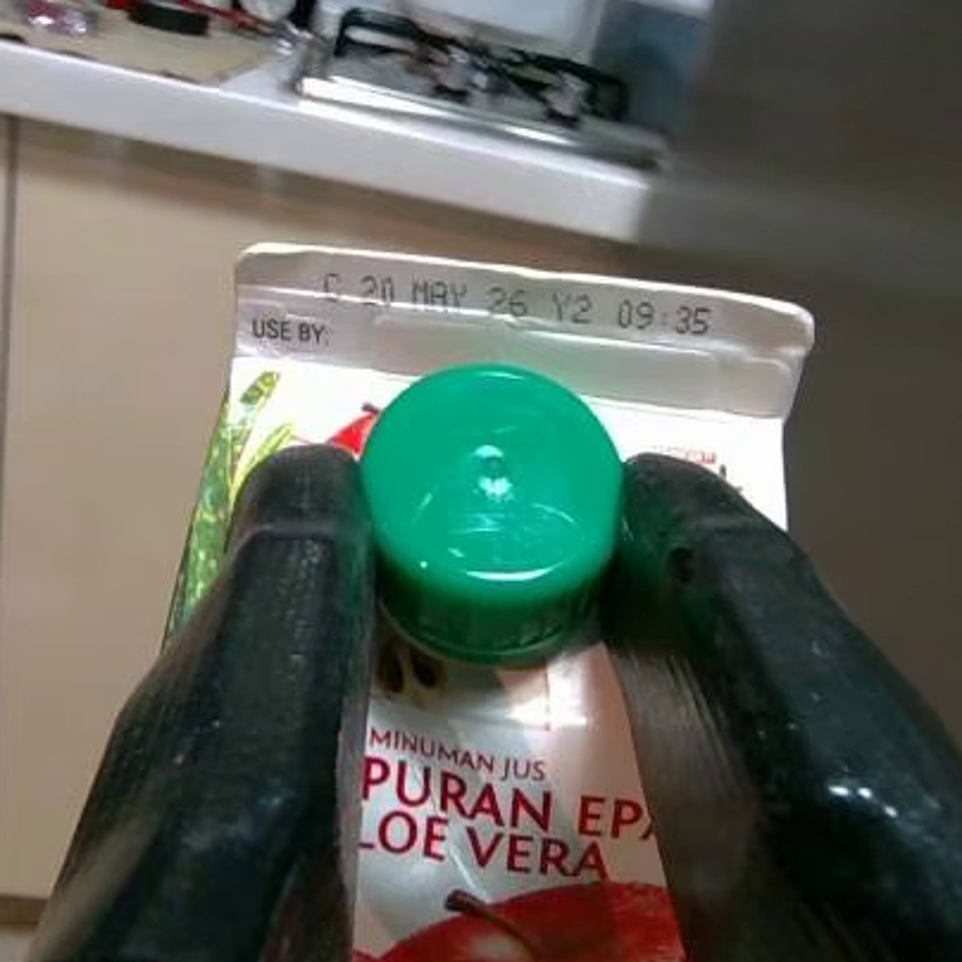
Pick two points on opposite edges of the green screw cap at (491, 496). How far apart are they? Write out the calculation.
Actual span ≈ 3.1 cm
Endpoints: (491, 365), (491, 663)
Span in the image = 663 − 365 = 298 px
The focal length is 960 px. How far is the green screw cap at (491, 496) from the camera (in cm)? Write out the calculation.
Depth = focal length × actual span / span in the image = 960 × 3.1 / 298 = 10.0 cm
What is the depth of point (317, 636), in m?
0.07
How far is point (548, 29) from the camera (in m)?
0.85
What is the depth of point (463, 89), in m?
0.62
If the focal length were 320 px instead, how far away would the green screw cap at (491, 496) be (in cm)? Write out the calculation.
Depth = focal length × actual span / span in the image = 320 × 3.1 / 298 = 3.3 cm
